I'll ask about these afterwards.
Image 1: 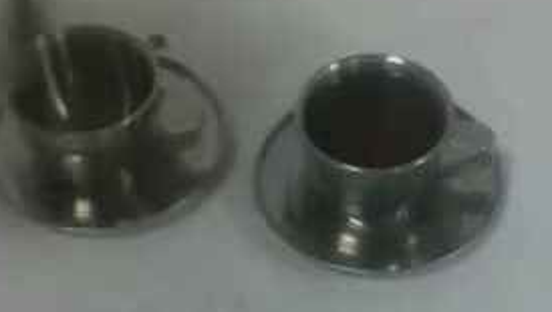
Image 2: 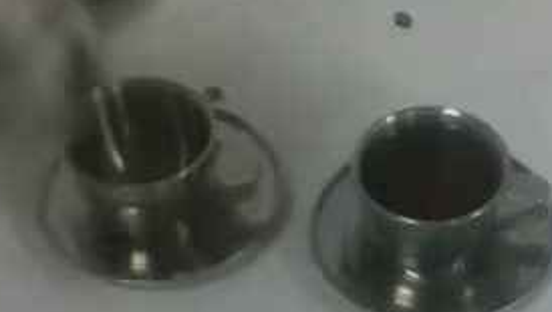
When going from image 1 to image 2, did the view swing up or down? Up
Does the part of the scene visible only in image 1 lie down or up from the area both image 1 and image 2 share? Down
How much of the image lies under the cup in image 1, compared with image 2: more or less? More
